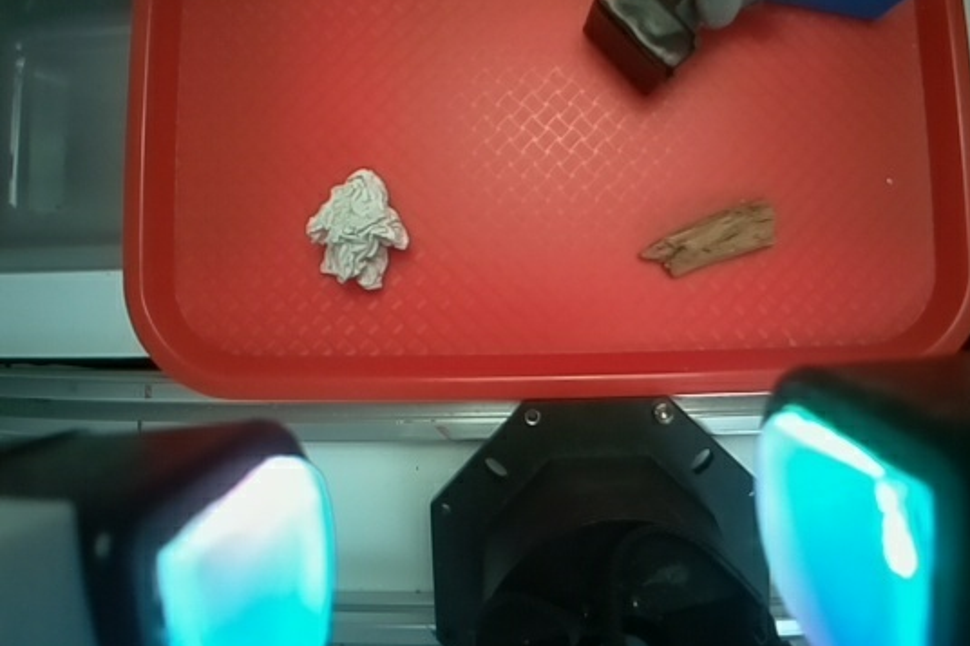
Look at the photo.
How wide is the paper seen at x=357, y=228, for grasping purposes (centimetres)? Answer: 3.6
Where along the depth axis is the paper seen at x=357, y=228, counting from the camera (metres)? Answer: 0.255
